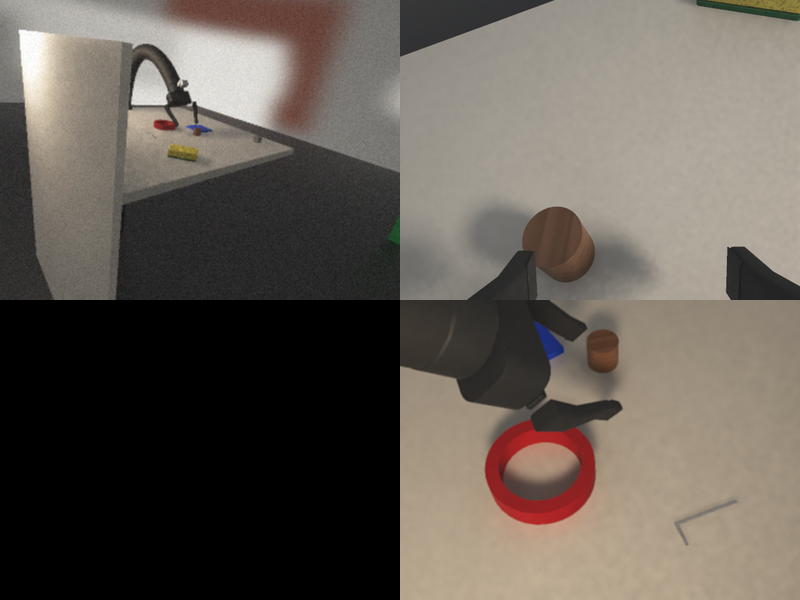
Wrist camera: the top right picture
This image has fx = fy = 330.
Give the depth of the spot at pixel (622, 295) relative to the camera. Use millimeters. 183
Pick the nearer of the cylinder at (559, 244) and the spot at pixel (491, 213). cylinder at (559, 244)
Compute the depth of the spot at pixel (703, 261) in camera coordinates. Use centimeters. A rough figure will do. 18
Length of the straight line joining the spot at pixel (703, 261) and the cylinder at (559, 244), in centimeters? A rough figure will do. 8
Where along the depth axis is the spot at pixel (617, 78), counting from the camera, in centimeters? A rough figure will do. 28
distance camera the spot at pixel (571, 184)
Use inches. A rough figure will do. 9
